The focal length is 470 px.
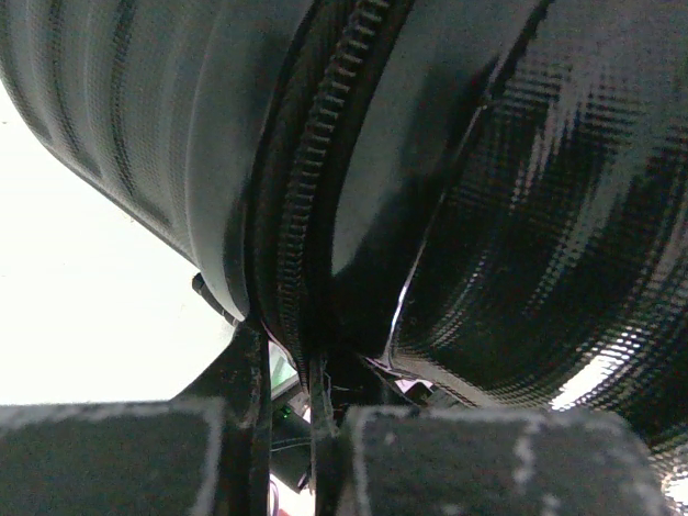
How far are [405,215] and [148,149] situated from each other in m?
0.06

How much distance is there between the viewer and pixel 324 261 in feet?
0.31

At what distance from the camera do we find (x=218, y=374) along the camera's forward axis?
0.286ft

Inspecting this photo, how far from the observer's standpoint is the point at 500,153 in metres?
0.07

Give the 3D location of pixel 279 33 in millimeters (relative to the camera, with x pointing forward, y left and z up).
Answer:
(73, 10, 35)

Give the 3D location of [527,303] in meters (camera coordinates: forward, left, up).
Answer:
(0.076, -0.028, -0.007)

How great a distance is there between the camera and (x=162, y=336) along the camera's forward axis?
10.21 inches

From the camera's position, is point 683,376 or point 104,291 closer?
point 683,376

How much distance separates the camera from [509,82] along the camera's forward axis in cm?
6.6

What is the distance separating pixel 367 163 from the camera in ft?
0.27

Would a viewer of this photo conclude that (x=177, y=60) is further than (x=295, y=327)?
No

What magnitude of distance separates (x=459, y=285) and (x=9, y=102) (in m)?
0.14

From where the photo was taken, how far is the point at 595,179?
0.217ft

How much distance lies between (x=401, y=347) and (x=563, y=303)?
0.111 feet

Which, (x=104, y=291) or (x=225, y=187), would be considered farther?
(x=104, y=291)

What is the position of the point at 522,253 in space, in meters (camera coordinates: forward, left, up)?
(0.074, -0.027, 0.001)

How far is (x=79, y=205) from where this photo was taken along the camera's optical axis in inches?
6.65

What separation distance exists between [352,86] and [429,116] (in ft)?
0.04

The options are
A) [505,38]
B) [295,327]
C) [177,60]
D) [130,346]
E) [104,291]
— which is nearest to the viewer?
[505,38]

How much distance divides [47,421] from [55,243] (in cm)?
16.2

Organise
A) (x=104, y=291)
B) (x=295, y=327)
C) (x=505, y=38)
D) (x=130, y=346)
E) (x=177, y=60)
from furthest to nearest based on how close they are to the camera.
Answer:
(x=130, y=346)
(x=104, y=291)
(x=295, y=327)
(x=177, y=60)
(x=505, y=38)

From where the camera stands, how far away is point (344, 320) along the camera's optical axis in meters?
0.10
